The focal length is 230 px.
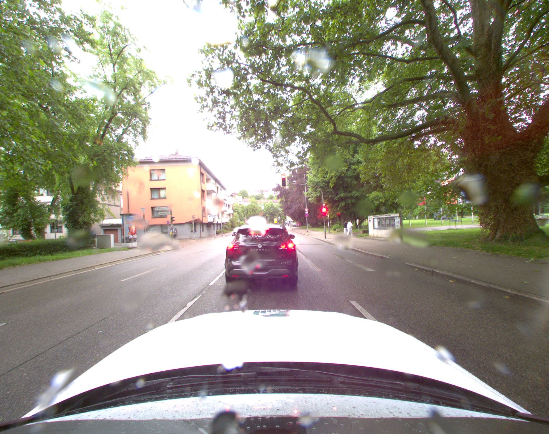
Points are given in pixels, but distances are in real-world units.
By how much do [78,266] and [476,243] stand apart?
17494mm

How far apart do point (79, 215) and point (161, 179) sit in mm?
18057

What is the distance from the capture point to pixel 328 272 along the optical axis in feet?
23.9

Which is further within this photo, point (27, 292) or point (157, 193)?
point (157, 193)

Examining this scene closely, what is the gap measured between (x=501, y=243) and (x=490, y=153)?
3.65 m

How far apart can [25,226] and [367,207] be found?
118ft

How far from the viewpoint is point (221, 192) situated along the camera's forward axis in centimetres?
5513

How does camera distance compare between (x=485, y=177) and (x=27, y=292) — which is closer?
(x=27, y=292)

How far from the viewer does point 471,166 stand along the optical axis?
30.0 ft

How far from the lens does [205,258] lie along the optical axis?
11018mm

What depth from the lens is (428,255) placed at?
9043 millimetres

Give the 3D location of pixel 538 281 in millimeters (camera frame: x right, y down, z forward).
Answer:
(5716, 1399, 5040)

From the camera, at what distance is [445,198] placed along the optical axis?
20.1 m

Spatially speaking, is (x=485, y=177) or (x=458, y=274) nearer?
(x=458, y=274)

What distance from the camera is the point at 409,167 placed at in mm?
17030

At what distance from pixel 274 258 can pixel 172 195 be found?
32433 millimetres

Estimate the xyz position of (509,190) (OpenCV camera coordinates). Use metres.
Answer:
(9.41, -1.05, 9.42)

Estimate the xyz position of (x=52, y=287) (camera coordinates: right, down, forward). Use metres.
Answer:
(-6.86, 2.15, 6.71)

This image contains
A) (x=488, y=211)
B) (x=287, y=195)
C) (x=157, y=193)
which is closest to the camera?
(x=488, y=211)

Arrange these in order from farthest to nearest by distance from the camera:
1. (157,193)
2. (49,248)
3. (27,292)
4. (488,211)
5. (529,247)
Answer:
(157,193) > (49,248) > (488,211) > (529,247) > (27,292)

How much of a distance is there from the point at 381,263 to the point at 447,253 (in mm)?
2874

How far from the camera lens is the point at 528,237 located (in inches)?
355

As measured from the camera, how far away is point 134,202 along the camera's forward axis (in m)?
33.1
